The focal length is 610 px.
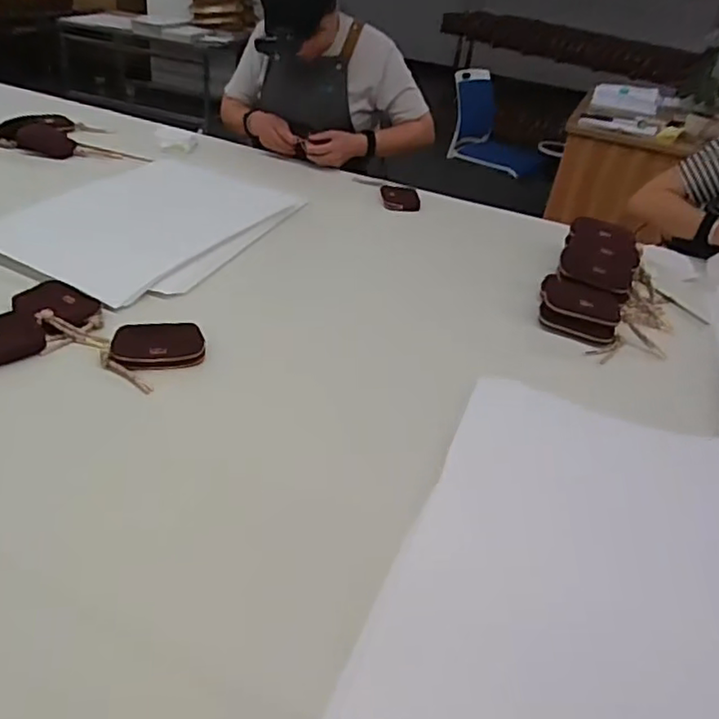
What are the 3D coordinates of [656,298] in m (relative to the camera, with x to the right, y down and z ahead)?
(0.532, -0.110, 1.123)

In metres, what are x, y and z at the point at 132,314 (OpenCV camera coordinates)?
(-0.317, -0.063, 0.847)

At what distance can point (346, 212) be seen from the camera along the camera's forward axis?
50.83 inches

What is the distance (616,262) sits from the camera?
3.506 ft

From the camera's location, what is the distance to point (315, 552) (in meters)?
0.666

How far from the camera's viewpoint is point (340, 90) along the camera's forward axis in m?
1.533

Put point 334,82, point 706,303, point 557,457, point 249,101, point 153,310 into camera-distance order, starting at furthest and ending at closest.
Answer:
point 249,101 > point 334,82 > point 706,303 > point 153,310 > point 557,457

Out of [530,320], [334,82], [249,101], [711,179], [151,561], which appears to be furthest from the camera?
[249,101]

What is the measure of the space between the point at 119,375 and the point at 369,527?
0.354 metres

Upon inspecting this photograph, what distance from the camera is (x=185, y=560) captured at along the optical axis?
0.635 metres

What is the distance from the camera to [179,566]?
63.0cm

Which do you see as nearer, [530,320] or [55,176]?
[530,320]

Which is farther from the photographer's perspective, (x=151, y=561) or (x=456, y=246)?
(x=456, y=246)

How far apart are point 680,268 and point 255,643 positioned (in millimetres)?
1041

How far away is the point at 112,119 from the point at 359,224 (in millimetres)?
758

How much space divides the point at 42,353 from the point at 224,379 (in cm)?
23.2

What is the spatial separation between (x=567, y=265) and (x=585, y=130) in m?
1.872

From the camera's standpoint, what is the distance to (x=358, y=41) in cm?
152.9

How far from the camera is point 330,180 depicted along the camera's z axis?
1.430 m

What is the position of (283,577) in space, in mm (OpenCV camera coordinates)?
(-81, 232, 653)

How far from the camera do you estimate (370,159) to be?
1742 mm

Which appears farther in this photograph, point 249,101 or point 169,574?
point 249,101

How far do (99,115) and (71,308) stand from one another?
91.7cm
